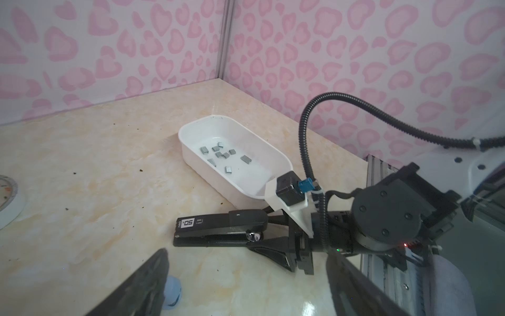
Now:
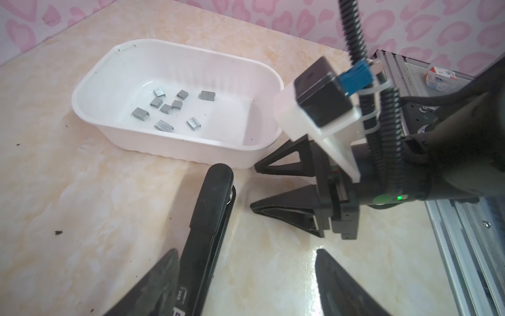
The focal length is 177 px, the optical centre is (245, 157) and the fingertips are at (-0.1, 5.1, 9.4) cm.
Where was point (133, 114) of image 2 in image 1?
[201, 148]
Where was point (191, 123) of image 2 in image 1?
[228, 169]
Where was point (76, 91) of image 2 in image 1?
[183, 126]
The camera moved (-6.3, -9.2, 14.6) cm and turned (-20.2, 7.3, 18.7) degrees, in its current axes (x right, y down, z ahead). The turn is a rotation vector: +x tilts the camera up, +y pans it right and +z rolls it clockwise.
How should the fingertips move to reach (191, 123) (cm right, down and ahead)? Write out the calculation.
Match in image 1: (228, 169)
Lens distortion: small
With the camera's turn undone = (228, 169) rotated by (20.2, -7.3, -18.7) degrees = (199, 115)
Disparity in x = 199 - 191 = 8 px, too small to triangulate
Estimated depth ≈ 27.0 cm
Right of the camera ≈ -8.2 cm
Down from the camera ≈ -4.9 cm
Offset = (right, down, depth) - fingertips = (-8.2, -4.9, 27.0) - (-0.1, 5.1, 9.4) = (-8.1, -10.0, 17.6) cm
Is that point where the fingertips would close? no
